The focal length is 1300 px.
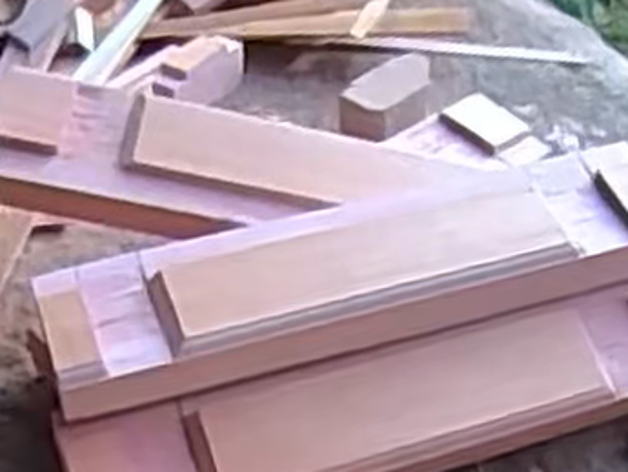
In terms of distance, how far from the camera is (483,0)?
4.961 ft

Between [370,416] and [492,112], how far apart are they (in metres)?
0.432

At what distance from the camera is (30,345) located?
1.059m

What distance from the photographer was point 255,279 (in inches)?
36.90

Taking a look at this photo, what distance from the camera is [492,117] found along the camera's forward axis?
125.0cm

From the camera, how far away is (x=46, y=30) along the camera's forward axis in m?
1.360

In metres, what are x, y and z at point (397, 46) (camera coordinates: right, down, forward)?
(0.092, -0.207, 1.420)

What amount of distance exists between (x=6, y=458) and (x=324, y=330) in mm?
268

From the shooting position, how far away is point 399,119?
124.3 centimetres

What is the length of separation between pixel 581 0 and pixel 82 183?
95.3 centimetres

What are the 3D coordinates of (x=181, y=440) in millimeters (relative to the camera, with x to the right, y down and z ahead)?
(-93, 143, 916)

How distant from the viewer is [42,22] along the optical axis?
1360 mm

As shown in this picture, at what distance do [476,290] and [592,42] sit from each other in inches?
25.51

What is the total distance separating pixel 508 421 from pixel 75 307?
322 mm

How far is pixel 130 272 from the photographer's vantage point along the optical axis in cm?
95.7

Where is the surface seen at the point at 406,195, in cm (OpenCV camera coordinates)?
(7.4, -3.2, 102.6)

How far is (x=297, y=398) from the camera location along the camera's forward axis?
0.936 meters

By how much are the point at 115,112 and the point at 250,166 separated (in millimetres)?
117
